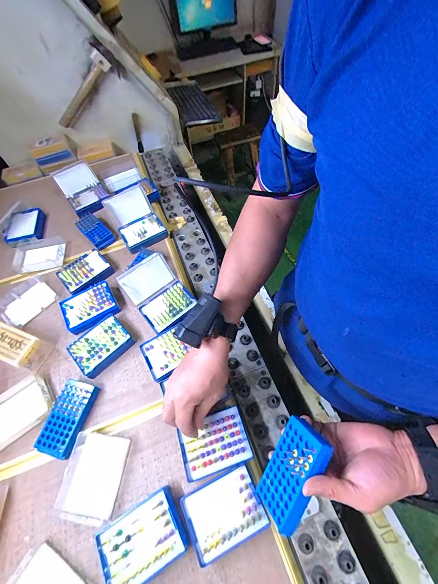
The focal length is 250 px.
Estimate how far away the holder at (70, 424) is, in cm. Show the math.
Opposite edges: (83, 381), (48, 455)
Physical size across the line of sight ~ 14.1 cm
Size in pixels = sqrt((83 - 48)**2 + (455 - 381)**2) = 82 px
Distance = focal length * physical size / size in pixels = 250 * 14.1 / 82 = 43.0 cm
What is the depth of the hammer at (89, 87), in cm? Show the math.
Opposite edges: (59, 124), (121, 62)
Physical size across the line of sight ~ 25.7 cm
Size in pixels = sqrt((121 - 59)**2 + (124 - 62)**2) = 88 px
Distance = focal length * physical size / size in pixels = 250 * 25.7 / 88 = 73.0 cm
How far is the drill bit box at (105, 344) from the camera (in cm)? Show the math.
Opposite edges: (77, 366), (124, 327)
Physical size across the line of sight ~ 12.0 cm
Size in pixels = sqrt((124 - 77)**2 + (366 - 327)**2) = 61 px
Distance = focal length * physical size / size in pixels = 250 * 12.0 / 61 = 49.2 cm
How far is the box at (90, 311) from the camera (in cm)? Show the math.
Opposite edges: (64, 320), (114, 295)
Physical size across the line of sight ~ 11.8 cm
Size in pixels = sqrt((114 - 64)**2 + (320 - 295)**2) = 56 px
Distance = focal length * physical size / size in pixels = 250 * 11.8 / 56 = 52.7 cm
